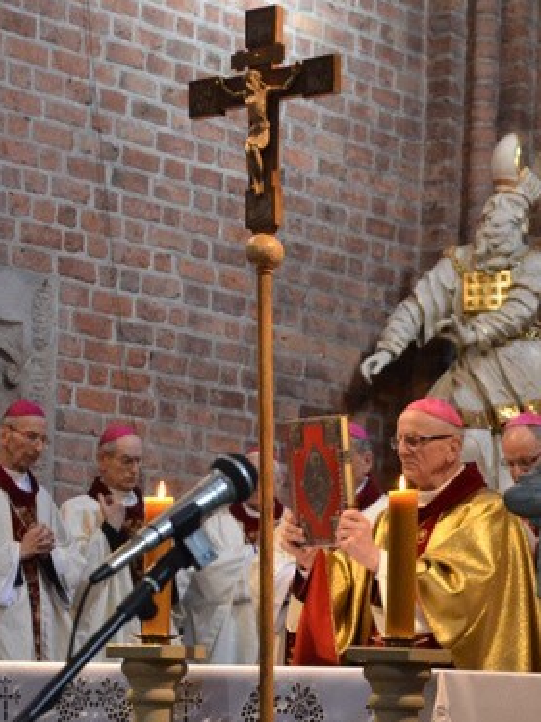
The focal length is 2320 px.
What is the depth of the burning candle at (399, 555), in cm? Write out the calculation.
Endpoints: (402, 488), (400, 642)
Physical span ≈ 34.5 cm
Span in pixels = sqrt((402 - 400)^2 + (642 - 488)^2) = 154 px
Distance from the camera = focal length * physical span / span in pixels = 2320 * 34.5 / 154 = 519.7 cm
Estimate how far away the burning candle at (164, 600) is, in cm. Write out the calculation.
Endpoints: (158, 484), (158, 642)
Physical span ≈ 37.5 cm
Span in pixels = 642 - 484 = 158 px
Distance from the camera = focal length * physical span / span in pixels = 2320 * 37.5 / 158 = 550.6 cm
